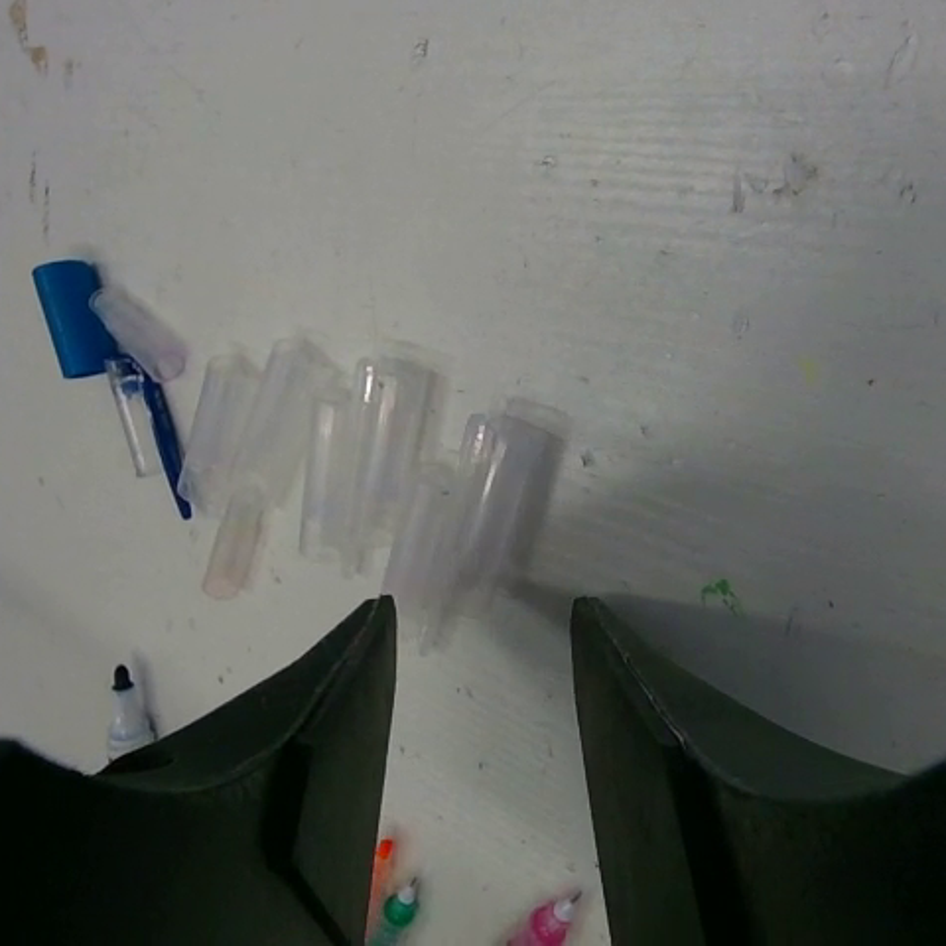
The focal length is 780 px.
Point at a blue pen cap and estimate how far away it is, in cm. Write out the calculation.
Position in the image: (66, 284)
Opposite edges: (61, 261), (91, 376)
Span in the image = sqrt((91 - 61)^2 + (376 - 261)^2) = 119 px
True span ≈ 3.2 cm
Depth = focal length * true span / span in the image = 780 * 3.2 / 119 = 21.0 cm
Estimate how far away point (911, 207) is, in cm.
10.6
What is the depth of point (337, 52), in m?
0.154
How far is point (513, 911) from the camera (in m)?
0.184
